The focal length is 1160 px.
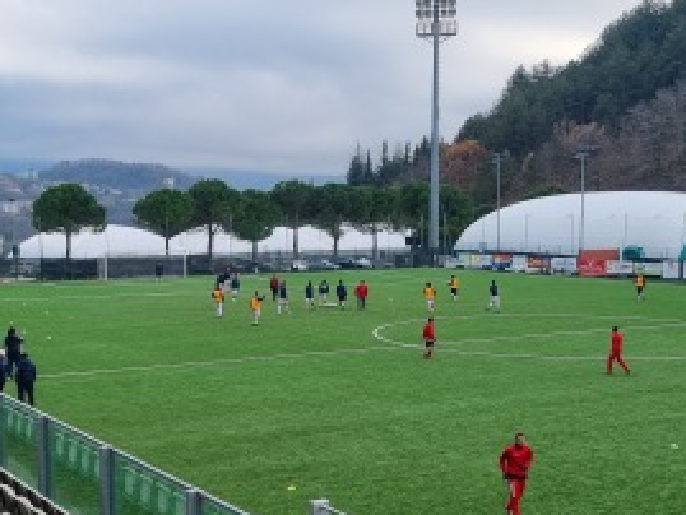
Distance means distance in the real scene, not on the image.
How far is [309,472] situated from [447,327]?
74.0ft

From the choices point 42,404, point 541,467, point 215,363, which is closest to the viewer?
point 541,467

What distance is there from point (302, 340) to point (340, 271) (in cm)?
4302

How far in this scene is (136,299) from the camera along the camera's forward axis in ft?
177

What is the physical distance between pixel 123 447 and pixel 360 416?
4923 millimetres

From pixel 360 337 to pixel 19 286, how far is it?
35.0 m

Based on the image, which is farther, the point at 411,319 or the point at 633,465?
the point at 411,319

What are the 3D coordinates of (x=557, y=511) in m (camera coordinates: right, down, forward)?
(2.80, 3.34, 15.26)

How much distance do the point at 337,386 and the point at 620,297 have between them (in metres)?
30.6

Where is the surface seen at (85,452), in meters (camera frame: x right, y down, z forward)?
(-2.54, 1.92, 11.24)

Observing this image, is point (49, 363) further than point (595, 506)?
Yes

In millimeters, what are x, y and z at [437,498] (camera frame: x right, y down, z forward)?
(1295, 3329, 15959)

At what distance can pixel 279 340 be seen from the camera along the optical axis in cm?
3545

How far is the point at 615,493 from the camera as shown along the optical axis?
1620cm

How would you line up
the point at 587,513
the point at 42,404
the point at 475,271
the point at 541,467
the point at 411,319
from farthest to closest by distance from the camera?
the point at 475,271 > the point at 411,319 > the point at 42,404 > the point at 541,467 > the point at 587,513

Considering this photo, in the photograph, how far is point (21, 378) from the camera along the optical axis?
2137cm

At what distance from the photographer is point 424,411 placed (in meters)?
22.9

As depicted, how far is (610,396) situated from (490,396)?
8.22 feet

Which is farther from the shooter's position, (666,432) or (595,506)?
(666,432)

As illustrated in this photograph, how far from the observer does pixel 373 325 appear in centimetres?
4044

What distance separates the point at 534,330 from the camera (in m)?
38.6

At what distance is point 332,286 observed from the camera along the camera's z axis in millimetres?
60828

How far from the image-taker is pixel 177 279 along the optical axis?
240ft
